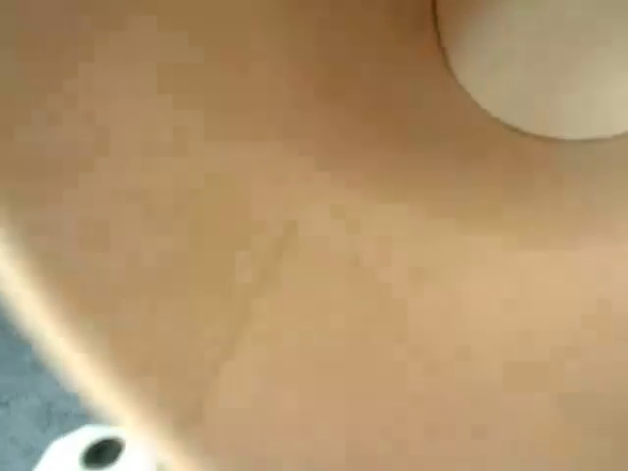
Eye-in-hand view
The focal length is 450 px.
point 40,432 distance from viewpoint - 273 mm
